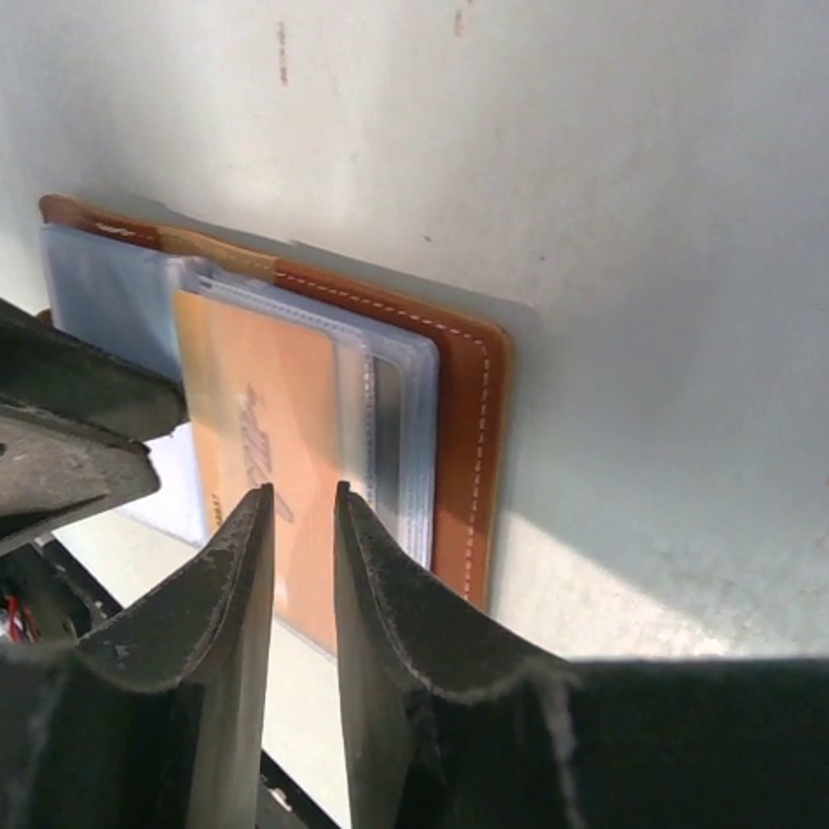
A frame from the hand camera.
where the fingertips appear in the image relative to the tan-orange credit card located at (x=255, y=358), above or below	below
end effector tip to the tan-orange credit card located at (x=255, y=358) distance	3.7 centimetres
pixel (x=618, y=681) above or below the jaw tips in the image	below
